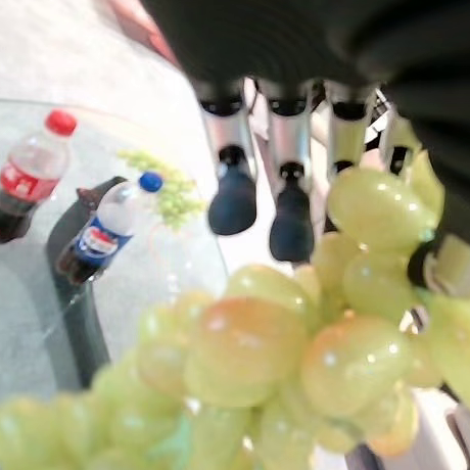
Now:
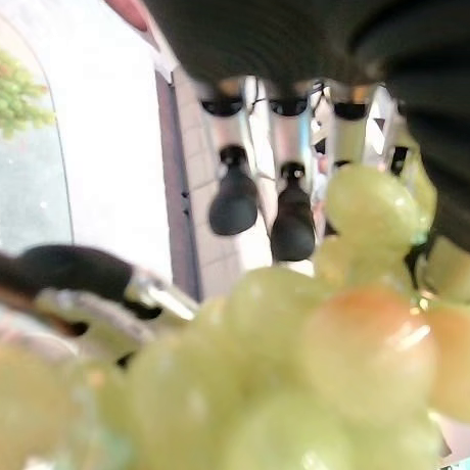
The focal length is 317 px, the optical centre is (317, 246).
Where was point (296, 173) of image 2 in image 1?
on the gripper
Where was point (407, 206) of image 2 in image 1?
moved
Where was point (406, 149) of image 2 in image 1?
on the gripper
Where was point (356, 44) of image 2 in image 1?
on the gripper
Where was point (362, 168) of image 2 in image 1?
moved
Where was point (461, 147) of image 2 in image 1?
on the gripper
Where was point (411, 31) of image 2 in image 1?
on the gripper
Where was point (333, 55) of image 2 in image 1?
on the gripper
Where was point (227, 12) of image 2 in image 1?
on the gripper
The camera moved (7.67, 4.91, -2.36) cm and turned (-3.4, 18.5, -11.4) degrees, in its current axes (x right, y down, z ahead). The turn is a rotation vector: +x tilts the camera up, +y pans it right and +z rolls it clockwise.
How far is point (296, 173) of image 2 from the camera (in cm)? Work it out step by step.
In image 1: it moves with the camera, so can't triangulate
Estimated depth ≈ 11.5 cm
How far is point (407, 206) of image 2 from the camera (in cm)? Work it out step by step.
In image 1: it moved, so can't triangulate
Estimated depth ≈ 10.3 cm
